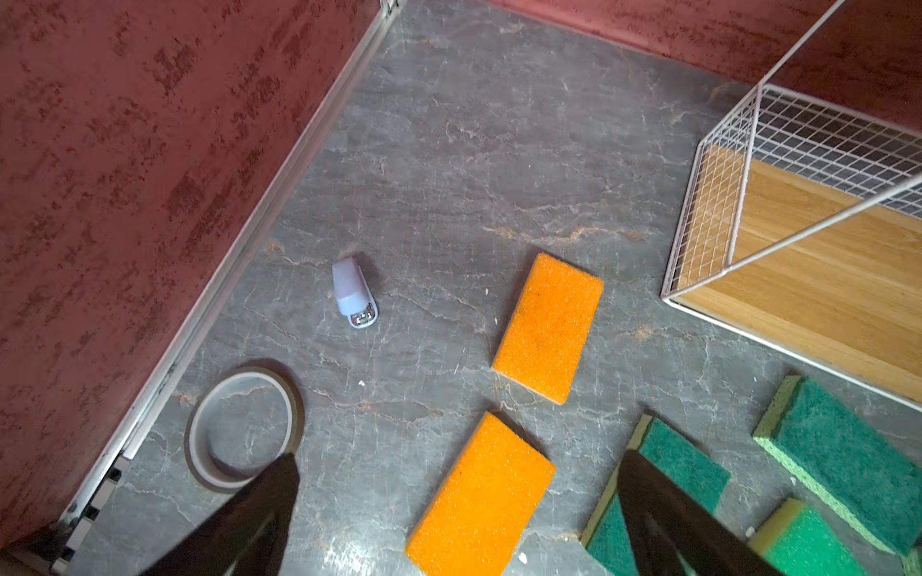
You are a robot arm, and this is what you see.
The gripper must shift which way to line up with the tape roll, left or right?
left
Gripper-to-orange sponge @ (466, 536) alignment offset, please. Use centimeters. No need to be exact.
right: 1 cm, then down: 18 cm
How far are the gripper fingertips from the green sponge @ (811, 433)? Use centimeters. No need to be exact.
approx. 35 cm
What is the forward (approach-axis) distance from the jaw tips to the orange sponge @ (466, 536)? Use centimeters. No need to be exact.
approx. 8 cm
Along the gripper's pointing direction, would the tape roll lie beyond a 6 cm advance? Return a boolean.
true
I want to point straight at the tape roll. In my camera view, up or down?
down
